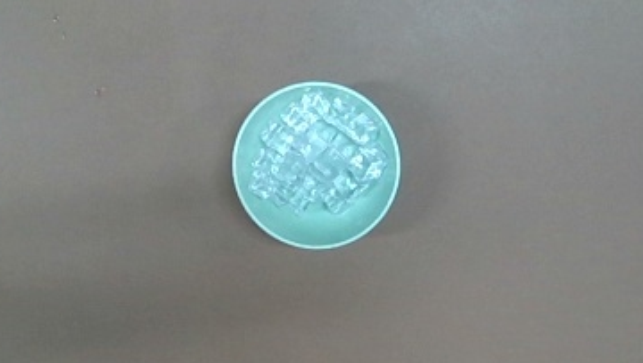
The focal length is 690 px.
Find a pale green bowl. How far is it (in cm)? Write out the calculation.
Location: (318, 231)
Endpoints: (233, 166), (399, 166)
Size in the image = 399 - 233 = 166 px
Physical size ≈ 13.4 cm
Distance = focal length * physical size / size in the image = 690 * 13.4 / 166 = 55.7 cm
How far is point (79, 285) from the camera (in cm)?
63.0
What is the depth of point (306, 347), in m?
0.638
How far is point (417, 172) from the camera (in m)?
0.598
